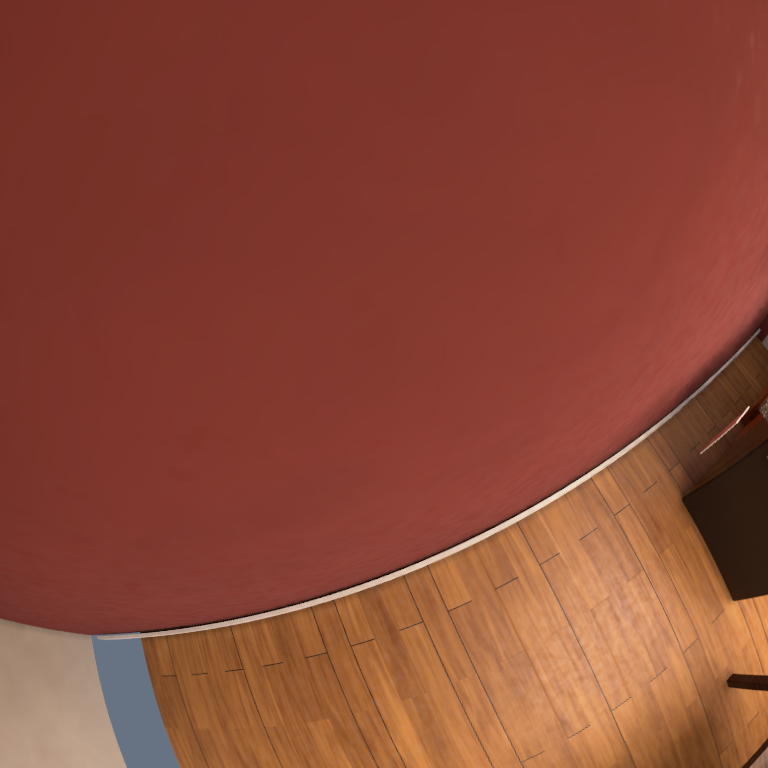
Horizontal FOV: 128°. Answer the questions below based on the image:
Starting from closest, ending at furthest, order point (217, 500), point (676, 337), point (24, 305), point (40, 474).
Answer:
point (24, 305), point (40, 474), point (217, 500), point (676, 337)

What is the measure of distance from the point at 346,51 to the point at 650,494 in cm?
226.3

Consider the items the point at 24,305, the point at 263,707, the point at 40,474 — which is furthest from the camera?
the point at 263,707

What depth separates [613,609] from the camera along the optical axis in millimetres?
1222

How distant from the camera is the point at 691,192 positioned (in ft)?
0.91

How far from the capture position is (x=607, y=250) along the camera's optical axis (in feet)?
1.02

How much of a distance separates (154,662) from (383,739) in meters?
1.46

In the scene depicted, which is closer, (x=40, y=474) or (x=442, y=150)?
(x=442, y=150)

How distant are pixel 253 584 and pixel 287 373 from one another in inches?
36.15

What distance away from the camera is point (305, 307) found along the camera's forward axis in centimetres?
24.3

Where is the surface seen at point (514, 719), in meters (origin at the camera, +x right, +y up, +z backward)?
(0.629, -1.618, -1.002)

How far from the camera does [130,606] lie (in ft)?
2.58

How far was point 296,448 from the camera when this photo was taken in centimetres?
38.1

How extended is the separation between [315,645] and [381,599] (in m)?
0.44

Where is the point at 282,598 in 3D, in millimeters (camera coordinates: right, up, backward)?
(-447, -944, -1265)

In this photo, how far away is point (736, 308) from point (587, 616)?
1576 mm

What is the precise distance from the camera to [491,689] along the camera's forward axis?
1.13 m

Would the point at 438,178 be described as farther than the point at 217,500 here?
No

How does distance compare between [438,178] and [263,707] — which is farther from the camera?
[263,707]

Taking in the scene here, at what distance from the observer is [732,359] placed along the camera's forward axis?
176.6 cm

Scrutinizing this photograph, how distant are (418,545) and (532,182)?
1237mm

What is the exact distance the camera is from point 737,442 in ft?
4.41

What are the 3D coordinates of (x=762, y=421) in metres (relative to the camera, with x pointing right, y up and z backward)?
(2.223, -0.220, -1.119)
